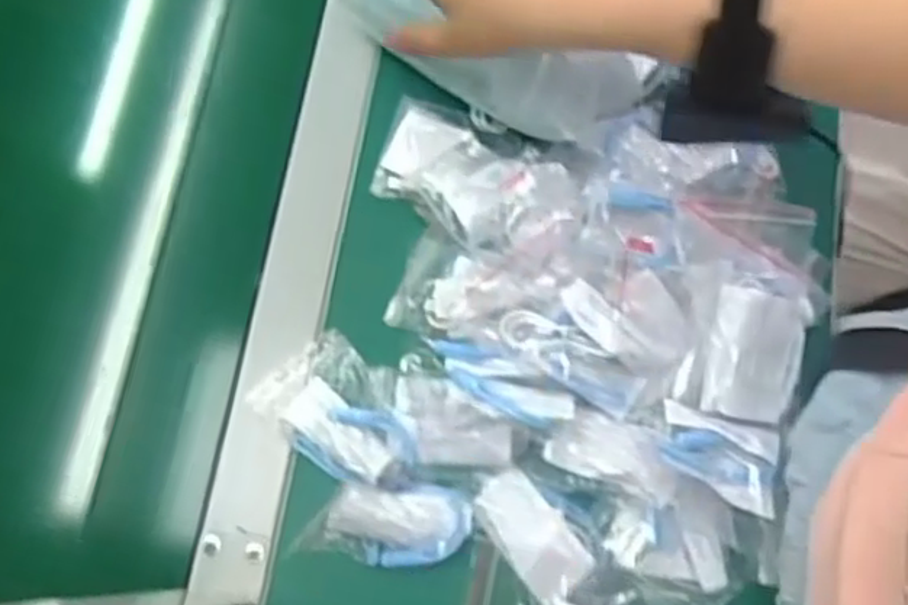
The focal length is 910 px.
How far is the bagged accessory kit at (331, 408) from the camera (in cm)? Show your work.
Opposite edges: (288, 360), (411, 478)
Physical size: about 9.6 cm
Apparent size = sqrt((411 - 288)^2 + (478 - 360)^2) = 170 px
Depth = focal length * physical size / apparent size = 910 * 9.6 / 170 = 51.4 cm
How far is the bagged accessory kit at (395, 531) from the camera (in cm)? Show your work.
Opposite edges: (306, 529), (473, 531)
Physical size: about 9.0 cm
Apparent size = sqrt((473 - 306)^2 + (531 - 529)^2) = 167 px
Depth = focal length * physical size / apparent size = 910 * 9.0 / 167 = 49.0 cm
